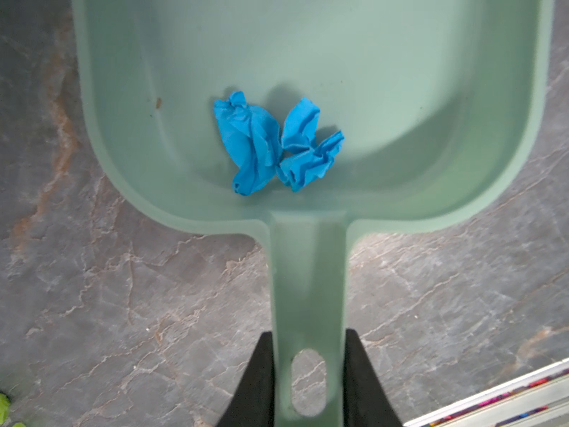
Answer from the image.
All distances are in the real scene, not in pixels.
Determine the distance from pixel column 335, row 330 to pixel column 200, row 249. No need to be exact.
3 inches
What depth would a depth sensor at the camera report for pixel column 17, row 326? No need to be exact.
6 inches
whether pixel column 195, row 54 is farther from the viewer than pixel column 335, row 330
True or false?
true
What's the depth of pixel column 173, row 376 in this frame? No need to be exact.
7 inches
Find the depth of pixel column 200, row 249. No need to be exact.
5 inches
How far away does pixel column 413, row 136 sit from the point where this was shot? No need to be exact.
4 inches
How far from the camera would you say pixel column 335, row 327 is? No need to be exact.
3 inches
